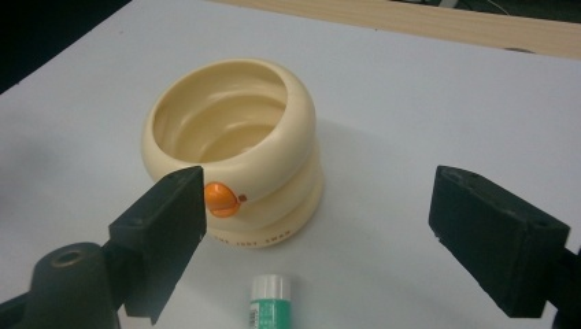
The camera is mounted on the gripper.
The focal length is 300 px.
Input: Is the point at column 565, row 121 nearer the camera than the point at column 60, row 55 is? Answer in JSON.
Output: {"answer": true}
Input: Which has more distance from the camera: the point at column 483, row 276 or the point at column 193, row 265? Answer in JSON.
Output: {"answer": "point at column 193, row 265"}
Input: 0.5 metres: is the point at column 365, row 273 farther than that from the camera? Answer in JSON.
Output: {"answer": false}
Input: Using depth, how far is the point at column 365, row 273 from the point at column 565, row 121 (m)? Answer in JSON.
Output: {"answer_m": 0.206}
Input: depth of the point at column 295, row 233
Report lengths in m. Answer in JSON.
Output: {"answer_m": 0.221}
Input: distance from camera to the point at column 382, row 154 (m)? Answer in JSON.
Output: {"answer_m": 0.248}
